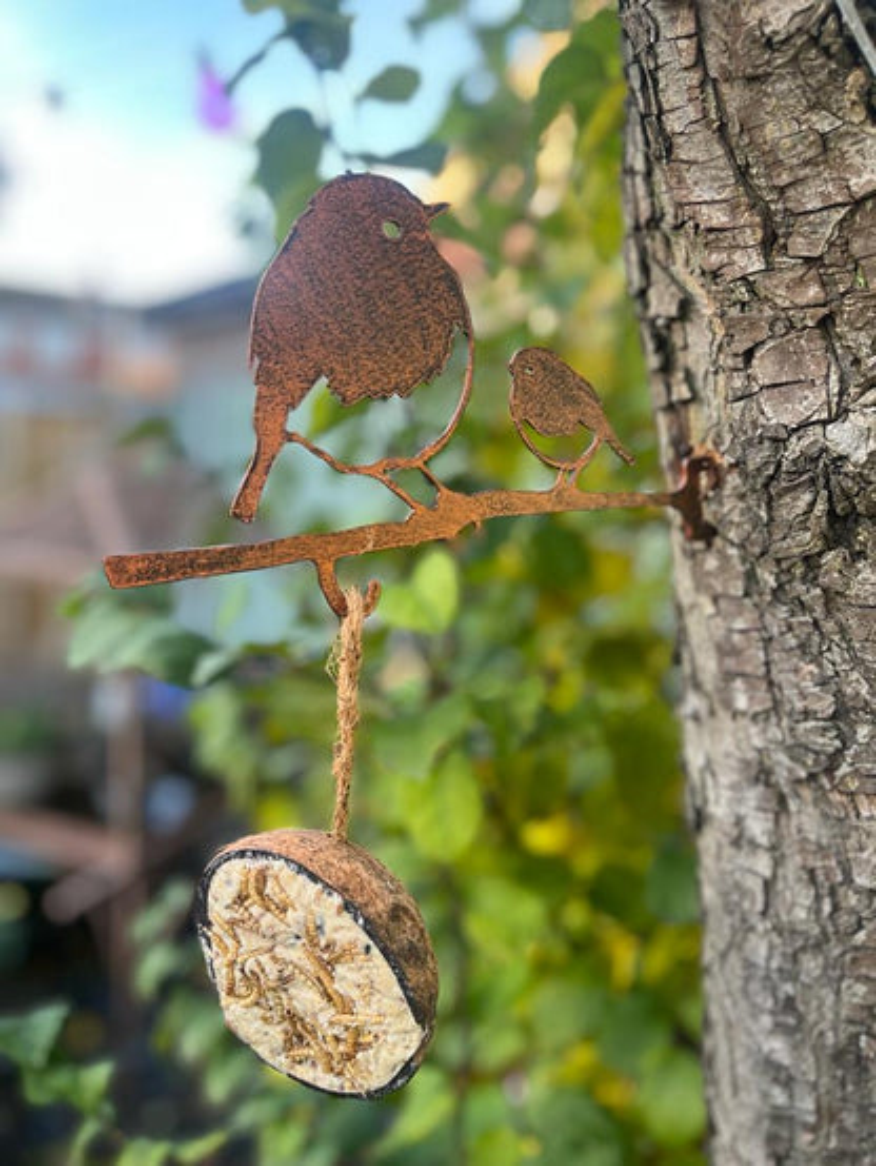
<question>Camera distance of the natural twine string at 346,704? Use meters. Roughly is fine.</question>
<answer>0.62 metres</answer>
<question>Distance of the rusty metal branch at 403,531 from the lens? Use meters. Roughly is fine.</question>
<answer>0.61 metres</answer>
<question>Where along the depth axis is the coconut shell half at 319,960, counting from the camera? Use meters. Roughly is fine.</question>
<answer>0.60 metres</answer>
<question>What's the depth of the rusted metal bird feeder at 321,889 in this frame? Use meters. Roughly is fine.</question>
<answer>0.59 metres</answer>
